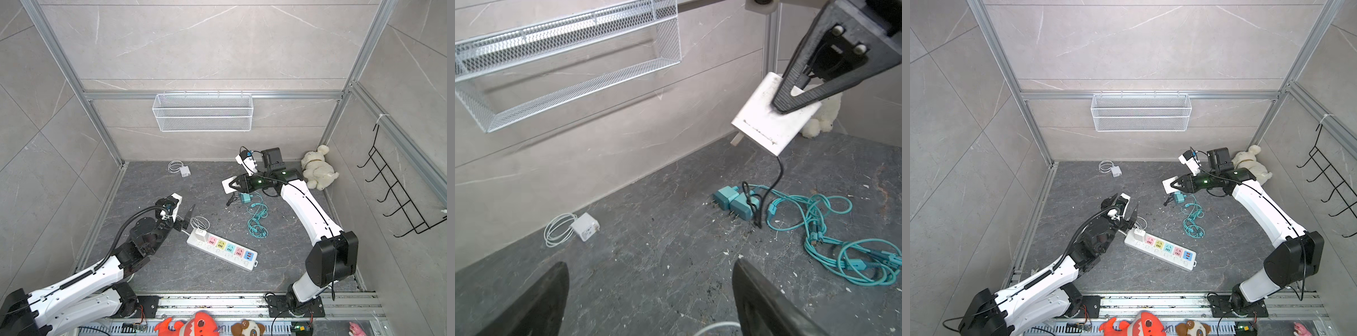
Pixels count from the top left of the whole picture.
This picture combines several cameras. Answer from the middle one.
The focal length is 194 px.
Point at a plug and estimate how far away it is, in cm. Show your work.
Pixel: (763, 127)
Opposite edges: (747, 101), (794, 136)
Size in pixels = sqrt((794 - 747)^2 + (136 - 101)^2) = 59 px
Physical size ≈ 5.3 cm
Distance = focal length * physical size / size in pixels = 194 * 5.3 / 59 = 17.4 cm
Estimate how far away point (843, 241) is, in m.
0.33
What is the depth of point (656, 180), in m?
0.60
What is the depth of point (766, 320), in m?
0.06
